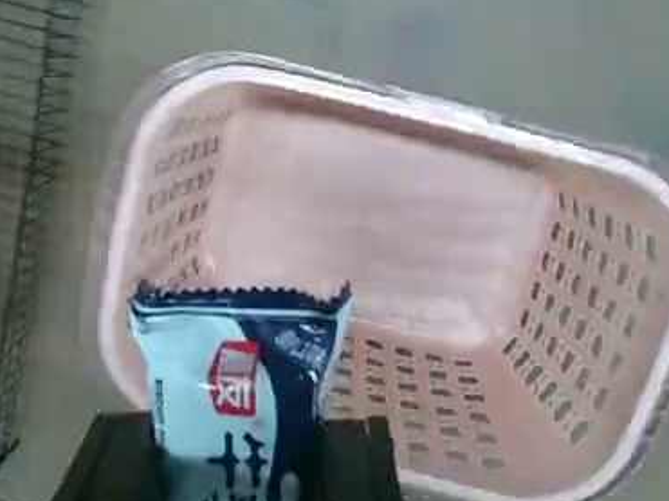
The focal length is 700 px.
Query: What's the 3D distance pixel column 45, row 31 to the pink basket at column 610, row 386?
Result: 17.0 inches
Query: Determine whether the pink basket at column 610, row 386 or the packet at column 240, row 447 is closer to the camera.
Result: the packet
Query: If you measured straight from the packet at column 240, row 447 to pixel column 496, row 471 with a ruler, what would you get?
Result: 12.1 inches
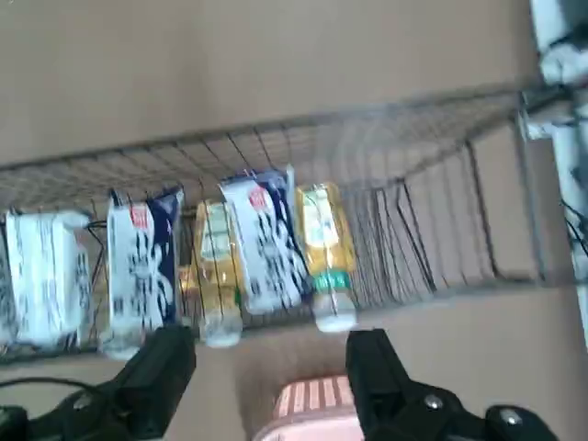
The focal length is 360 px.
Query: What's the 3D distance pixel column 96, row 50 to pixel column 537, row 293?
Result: 33.5 inches
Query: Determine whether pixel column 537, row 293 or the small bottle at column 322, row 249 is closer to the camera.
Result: the small bottle at column 322, row 249
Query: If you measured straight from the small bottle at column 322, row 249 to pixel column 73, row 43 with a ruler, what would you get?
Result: 22.9 inches
